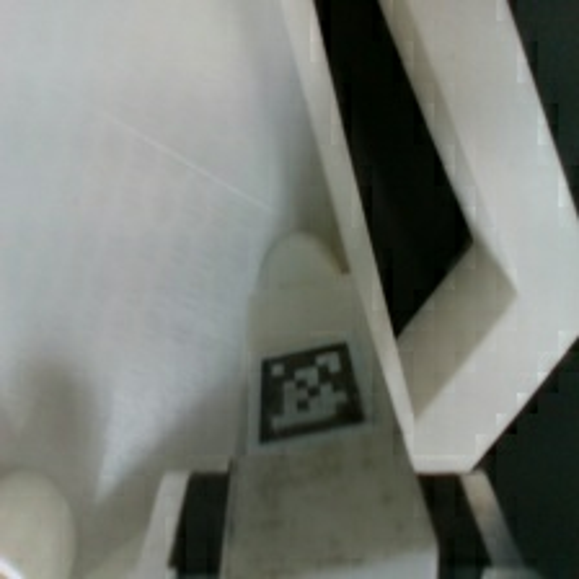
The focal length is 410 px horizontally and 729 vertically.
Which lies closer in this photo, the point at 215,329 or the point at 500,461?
the point at 215,329

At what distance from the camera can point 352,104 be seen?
0.134 m

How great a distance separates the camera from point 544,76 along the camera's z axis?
0.136 m

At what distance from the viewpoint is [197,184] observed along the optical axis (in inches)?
4.79

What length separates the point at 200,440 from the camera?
137 millimetres

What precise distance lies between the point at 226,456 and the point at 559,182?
112 millimetres

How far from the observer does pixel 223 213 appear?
0.406ft

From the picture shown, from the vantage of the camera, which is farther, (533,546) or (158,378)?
(533,546)

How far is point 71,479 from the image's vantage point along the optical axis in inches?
5.41

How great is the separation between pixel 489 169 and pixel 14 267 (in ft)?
0.456

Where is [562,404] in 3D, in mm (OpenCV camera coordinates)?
(106, 27, 161)

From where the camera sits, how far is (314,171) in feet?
0.401

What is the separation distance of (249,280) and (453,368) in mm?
65

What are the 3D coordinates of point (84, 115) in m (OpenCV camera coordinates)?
(-0.059, -0.027, 0.116)

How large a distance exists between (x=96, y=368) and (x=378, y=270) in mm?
96

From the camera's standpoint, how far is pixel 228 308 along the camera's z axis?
5.09 inches

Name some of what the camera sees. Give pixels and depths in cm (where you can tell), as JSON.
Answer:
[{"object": "tray", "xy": [156, 233], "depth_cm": 12.4}, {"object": "leg", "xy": [316, 440]}]

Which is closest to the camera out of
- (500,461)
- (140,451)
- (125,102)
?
(125,102)
